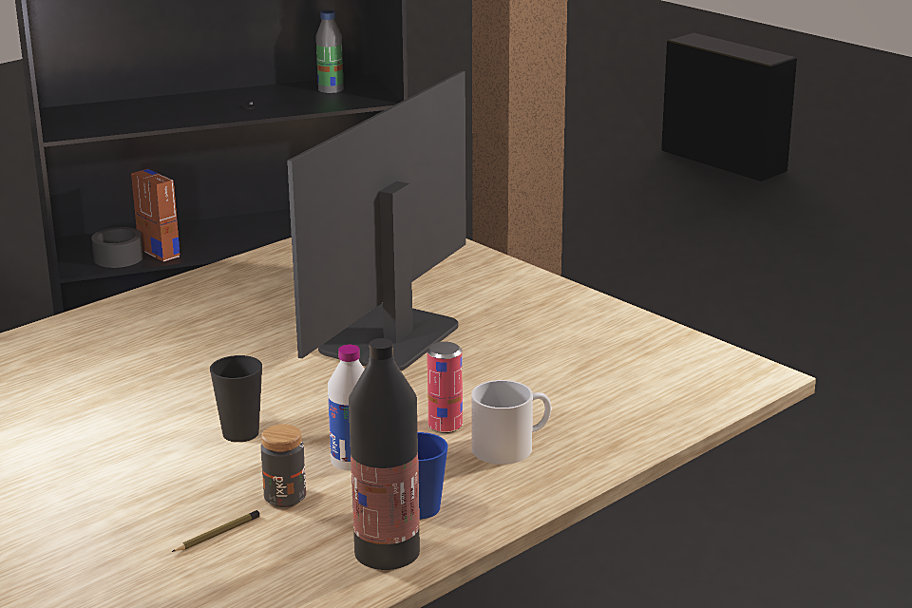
Which is at a greater distance from the camera, the surface at [276, 265] or the cup at [237, 396]?
(A) the surface at [276, 265]
(B) the cup at [237, 396]
=> (A) the surface at [276, 265]
Distance from the bottle at [384, 463] to the monitor at [379, 225]?
(A) 0.67 m
(B) 1.06 m
=> (A) 0.67 m
So which is further, the surface at [416, 536] or the monitor at [379, 225]?
(A) the surface at [416, 536]
(B) the monitor at [379, 225]
=> (B) the monitor at [379, 225]
Tell me the distance from the viewpoint to the bottle at [384, 463].
(A) 7.62 m
(B) 2.03 m
(C) 3.15 m
(D) 4.90 m
=> (B) 2.03 m
For this photo, is the surface at [239, 595] or the surface at [409, 209] closer to the camera?
(A) the surface at [239, 595]
(B) the surface at [409, 209]
=> (A) the surface at [239, 595]
how far is it the surface at [409, 209] to the cup at [237, 396]
(A) 0.47 m
(B) 0.81 m
=> (A) 0.47 m
Please tell me the depth of the can at [445, 387] as seen from the camera.
(A) 2.39 m
(B) 9.63 m
(C) 19.35 m
(D) 4.80 m
=> (A) 2.39 m
Is the surface at [226, 316] further away from the camera than the surface at [256, 369]?
(A) Yes
(B) No
=> (A) Yes
